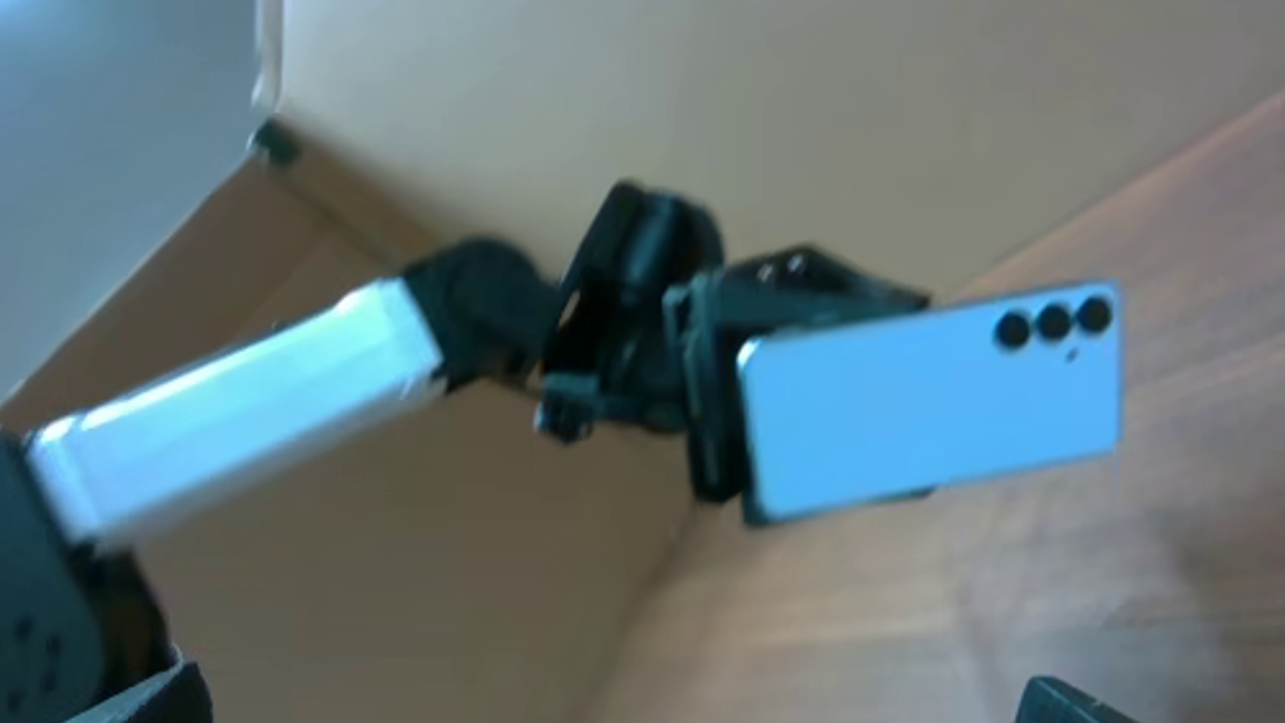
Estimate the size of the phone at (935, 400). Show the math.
True size ≈ 14.1 cm
Opposite edges: (746, 432), (1118, 371)
Size in pixels = √((1118 − 746)² + (432 − 371)²) = 377 px
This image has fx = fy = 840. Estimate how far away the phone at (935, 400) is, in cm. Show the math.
Depth = focal length × true size / size in pixels = 840 × 14.1 / 377 = 31.4 cm
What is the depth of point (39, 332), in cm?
202.0
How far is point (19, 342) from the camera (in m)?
2.00
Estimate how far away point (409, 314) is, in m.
0.40
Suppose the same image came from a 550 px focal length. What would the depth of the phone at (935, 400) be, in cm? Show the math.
Depth = focal length × true size / size in pixels = 550 × 14.1 / 377 = 20.6 cm
